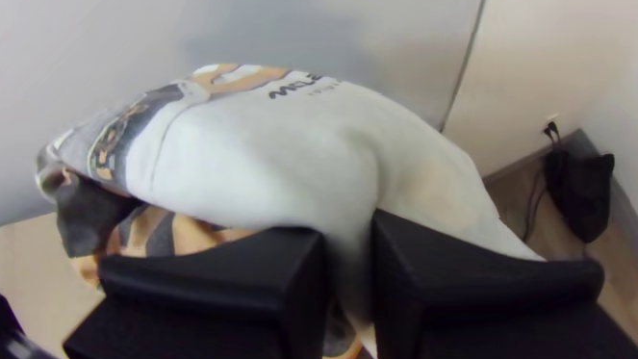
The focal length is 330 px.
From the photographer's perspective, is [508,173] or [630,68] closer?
[630,68]

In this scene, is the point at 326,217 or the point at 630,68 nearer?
the point at 326,217

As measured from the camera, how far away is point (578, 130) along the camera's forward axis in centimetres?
118.4

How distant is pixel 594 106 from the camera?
1.012 meters

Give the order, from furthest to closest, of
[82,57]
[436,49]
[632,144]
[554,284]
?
1. [632,144]
2. [436,49]
3. [82,57]
4. [554,284]

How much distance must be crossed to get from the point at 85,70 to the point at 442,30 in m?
0.494

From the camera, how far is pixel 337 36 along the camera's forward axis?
1.286 ft

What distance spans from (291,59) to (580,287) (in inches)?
16.22

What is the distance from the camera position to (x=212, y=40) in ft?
1.121

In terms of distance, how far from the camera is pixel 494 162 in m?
1.038

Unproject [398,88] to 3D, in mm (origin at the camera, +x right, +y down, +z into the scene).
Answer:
(132, -151, 522)

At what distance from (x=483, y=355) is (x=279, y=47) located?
0.399 meters

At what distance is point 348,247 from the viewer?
90 millimetres

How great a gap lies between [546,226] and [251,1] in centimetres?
144.2

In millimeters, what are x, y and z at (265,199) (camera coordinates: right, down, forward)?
(-14, 6, 88)

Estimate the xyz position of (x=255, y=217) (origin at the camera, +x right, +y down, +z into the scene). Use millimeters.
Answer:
(-17, 11, 89)

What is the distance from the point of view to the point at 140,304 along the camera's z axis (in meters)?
0.042

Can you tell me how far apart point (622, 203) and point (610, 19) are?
104.4 centimetres

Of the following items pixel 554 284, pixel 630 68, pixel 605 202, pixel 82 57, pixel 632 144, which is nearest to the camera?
pixel 554 284

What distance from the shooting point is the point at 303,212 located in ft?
0.285

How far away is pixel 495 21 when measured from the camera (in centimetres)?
44.1

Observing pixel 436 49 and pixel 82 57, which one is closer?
pixel 82 57

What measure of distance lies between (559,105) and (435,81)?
25.48 inches
